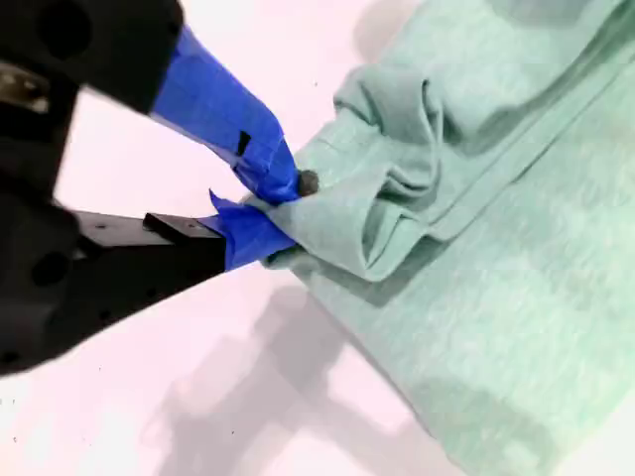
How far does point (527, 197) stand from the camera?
0.155 metres

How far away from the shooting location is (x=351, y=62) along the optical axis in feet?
0.786

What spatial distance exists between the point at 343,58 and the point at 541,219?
0.154 metres

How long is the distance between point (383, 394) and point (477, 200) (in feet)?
0.299

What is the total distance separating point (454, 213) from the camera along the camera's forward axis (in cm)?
15.9

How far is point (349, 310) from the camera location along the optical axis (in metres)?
0.164

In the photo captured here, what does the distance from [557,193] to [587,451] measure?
9.0cm

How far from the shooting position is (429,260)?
16.0 cm

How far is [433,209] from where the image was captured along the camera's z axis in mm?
158

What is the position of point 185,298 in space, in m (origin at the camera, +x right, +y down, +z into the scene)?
(-0.087, 0.043, 0.242)

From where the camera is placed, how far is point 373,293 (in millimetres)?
163

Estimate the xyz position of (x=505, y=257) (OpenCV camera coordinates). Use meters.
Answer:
(0.059, 0.011, 0.152)

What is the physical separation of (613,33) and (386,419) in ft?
0.591

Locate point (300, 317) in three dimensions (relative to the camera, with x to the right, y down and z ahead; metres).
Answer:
(-0.019, 0.046, 0.201)

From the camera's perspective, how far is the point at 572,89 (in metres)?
0.158

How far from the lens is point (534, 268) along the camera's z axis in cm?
14.8
